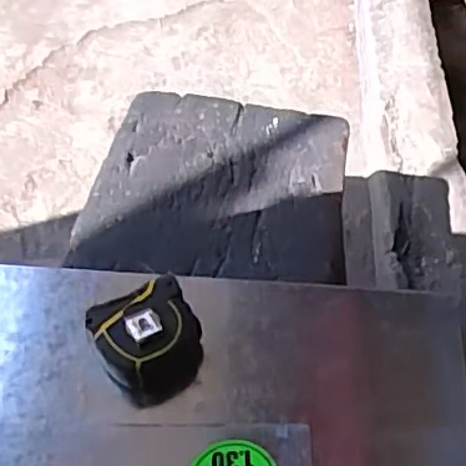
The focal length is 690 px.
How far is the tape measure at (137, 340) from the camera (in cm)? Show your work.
Edges: (124, 295), (171, 398)
Real size ≈ 9.1 cm
Size in pixels = √((171 − 124)² + (398 − 295)²) = 113 px
Depth = focal length × real size ÷ size in pixels = 690 × 9.1 ÷ 113 = 55.6 cm
